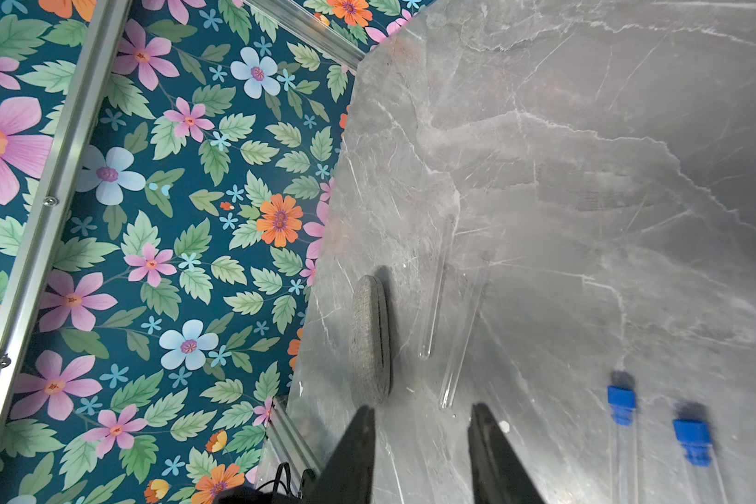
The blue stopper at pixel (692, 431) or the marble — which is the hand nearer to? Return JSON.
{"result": "blue stopper"}
